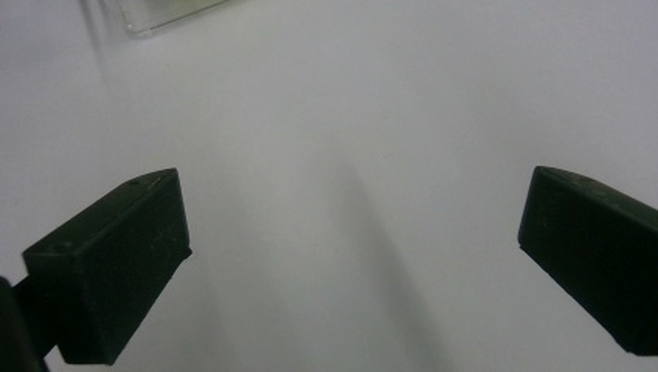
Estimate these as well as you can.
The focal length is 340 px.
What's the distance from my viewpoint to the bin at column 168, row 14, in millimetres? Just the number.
226
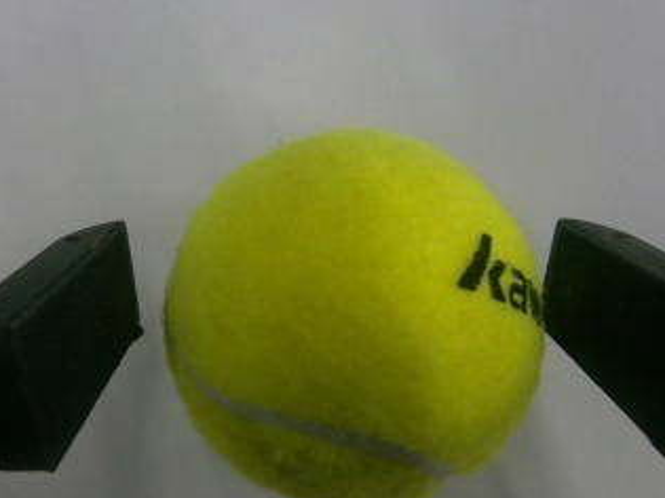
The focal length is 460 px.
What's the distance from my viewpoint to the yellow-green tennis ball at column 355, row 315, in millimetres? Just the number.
63
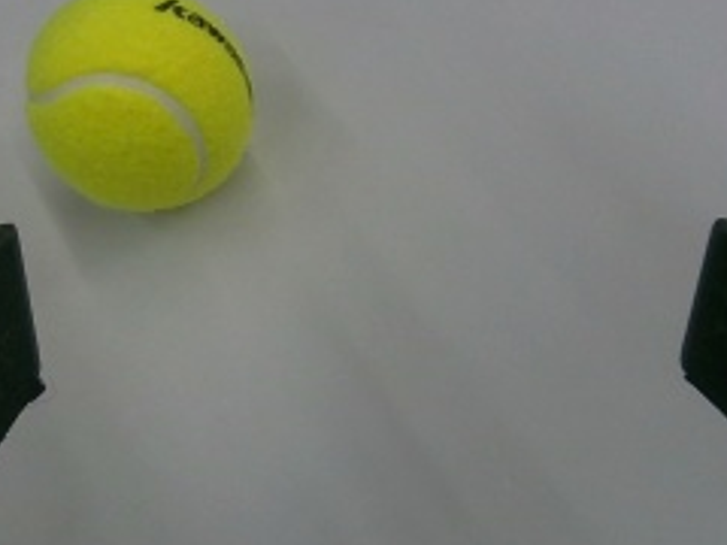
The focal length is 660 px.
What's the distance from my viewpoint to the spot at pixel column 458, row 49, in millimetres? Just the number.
248
